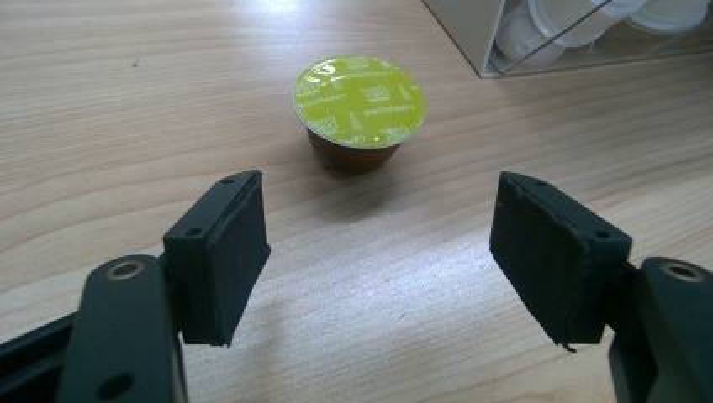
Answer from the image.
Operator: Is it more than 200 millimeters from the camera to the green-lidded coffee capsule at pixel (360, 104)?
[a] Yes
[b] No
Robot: b
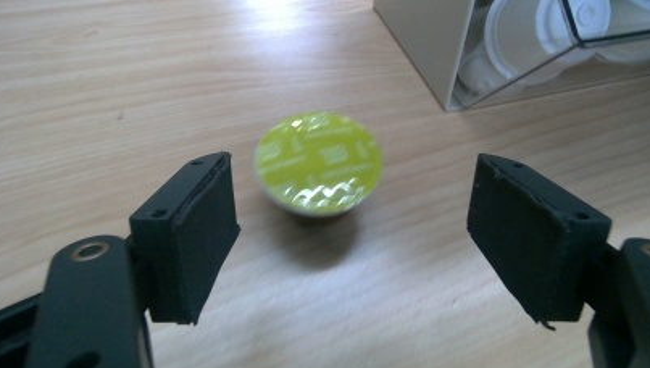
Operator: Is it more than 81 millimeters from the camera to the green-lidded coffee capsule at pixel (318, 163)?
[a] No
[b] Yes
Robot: b
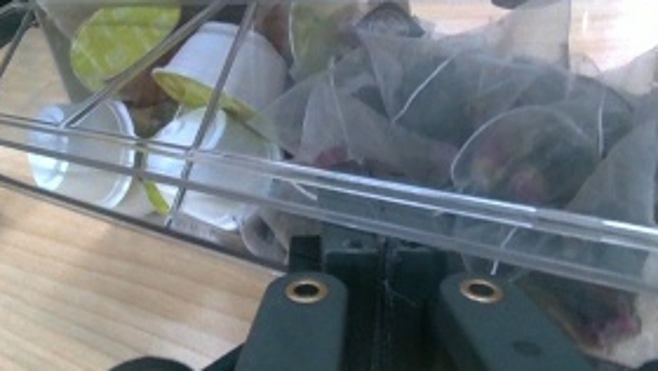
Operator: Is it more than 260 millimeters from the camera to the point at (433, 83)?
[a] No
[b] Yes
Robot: a
